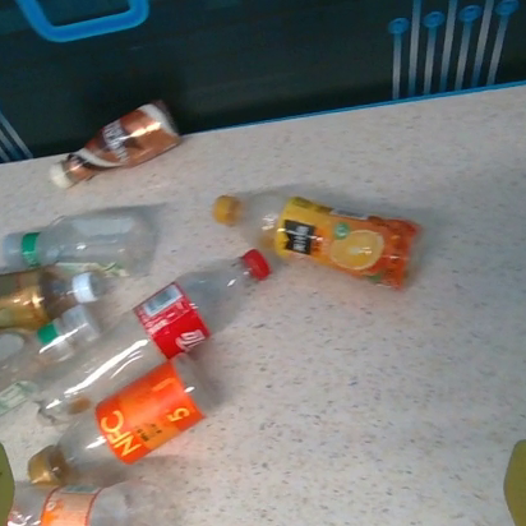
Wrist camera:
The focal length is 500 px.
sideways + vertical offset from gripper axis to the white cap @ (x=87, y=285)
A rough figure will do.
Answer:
left by 16 centimetres, then down by 15 centimetres
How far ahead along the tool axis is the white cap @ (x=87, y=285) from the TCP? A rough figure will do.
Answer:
approx. 37 centimetres
